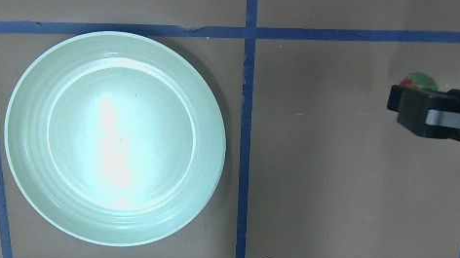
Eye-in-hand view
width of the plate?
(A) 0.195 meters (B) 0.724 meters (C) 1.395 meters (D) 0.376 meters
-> (A) 0.195 meters
